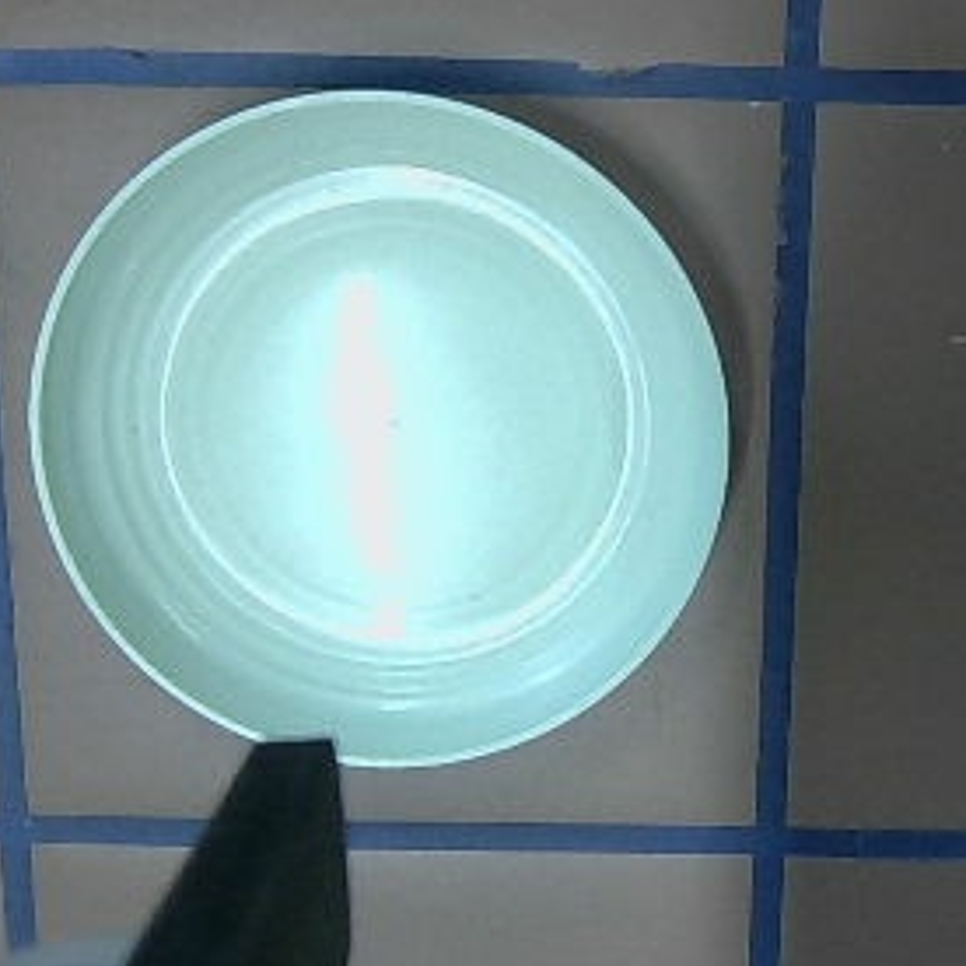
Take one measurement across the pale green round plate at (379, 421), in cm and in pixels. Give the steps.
Physical size: about 20.6 cm
Edges: (37, 336), (720, 518)
Size in the image = sqrt((720 - 37)^2 + (518 - 336)^2) = 707 px
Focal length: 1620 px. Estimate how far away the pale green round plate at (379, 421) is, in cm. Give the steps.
Depth = focal length * physical size / size in the image = 1620 * 20.6 / 707 = 47.2 cm
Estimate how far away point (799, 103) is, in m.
0.474
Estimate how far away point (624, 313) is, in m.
0.477
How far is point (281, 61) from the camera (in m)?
0.470
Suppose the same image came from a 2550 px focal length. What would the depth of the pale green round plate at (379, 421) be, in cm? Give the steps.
Depth = focal length * physical size / size in the image = 2550 * 20.6 / 707 = 74.3 cm
